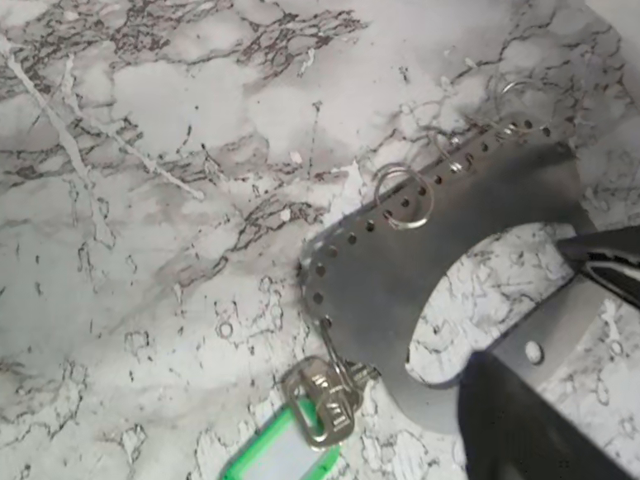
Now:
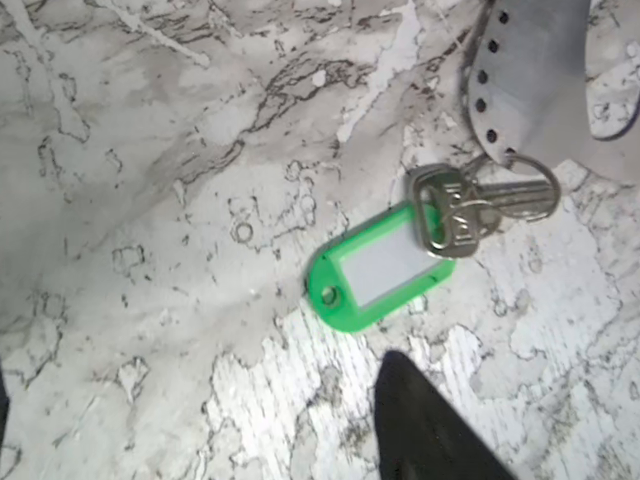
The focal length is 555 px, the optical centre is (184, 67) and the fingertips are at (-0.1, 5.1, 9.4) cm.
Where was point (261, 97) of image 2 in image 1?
[241, 225]
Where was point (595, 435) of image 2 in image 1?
out of view
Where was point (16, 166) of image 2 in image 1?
[62, 262]
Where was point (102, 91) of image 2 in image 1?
[127, 212]
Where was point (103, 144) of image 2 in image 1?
[124, 251]
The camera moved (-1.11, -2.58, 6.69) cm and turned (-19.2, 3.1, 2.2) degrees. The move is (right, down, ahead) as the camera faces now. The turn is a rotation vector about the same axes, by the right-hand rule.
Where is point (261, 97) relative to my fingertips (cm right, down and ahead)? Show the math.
Same point in image 1: (241, 225)
Lens distortion: small, but non-square pixels can throw off triangulation
Depth by eye ≈ 16.2 cm
Right of the camera = (x - centre x) × depth / focal length = (261 - 184) × 16.2 / 555 = 2.2 cm
Down from the camera = (y - centre y) × depth / focal length = (97 - 67) × 16.2 / 555 = 0.9 cm
From the fingertips = (right, down, depth) - fingertips = (2.2, 0.9, 16.2) - (-0.1, 5.1, 9.4) = (2.3, -4.2, 6.8) cm
Between the fingers? no
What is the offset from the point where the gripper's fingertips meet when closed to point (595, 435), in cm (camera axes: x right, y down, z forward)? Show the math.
Same point in image 1: out of view, so can't triangulate
Depth by eye ≈ 17.6 cm
Right of the camera ≈ 13.1 cm
Down from the camera ≈ 10.9 cm
From the fingertips = (right, down, depth) - fingertips = (13.1, 10.9, 17.6) - (-0.1, 5.1, 9.4) = (13.2, 5.8, 8.2) cm
Between the fingers? no
